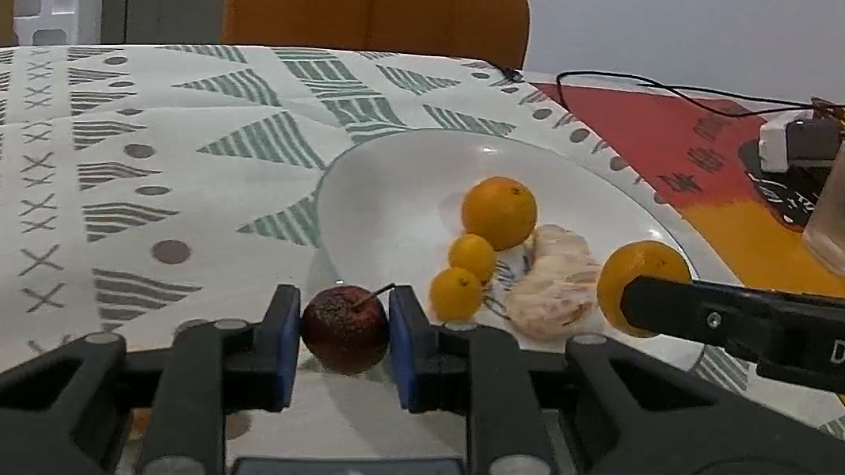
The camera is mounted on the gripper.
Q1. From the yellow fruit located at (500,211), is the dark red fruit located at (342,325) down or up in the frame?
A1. Down

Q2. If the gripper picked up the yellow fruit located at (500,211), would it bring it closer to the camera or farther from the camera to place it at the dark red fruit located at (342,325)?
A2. Closer

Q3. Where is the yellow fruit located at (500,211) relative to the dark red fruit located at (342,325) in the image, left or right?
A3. Right

